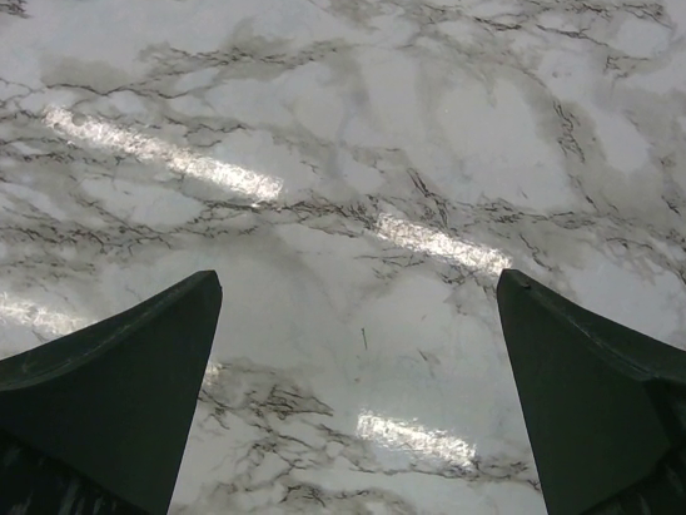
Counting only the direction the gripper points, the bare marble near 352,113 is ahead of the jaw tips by seven inches.
